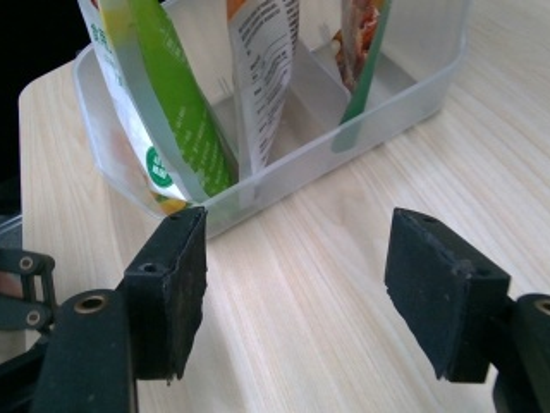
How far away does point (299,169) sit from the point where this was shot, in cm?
24.0 centimeters

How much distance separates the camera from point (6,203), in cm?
114.9 centimeters

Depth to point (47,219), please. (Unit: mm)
314 millimeters

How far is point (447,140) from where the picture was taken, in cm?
26.4 centimeters

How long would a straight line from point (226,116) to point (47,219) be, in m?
0.178 meters

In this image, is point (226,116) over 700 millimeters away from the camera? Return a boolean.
false

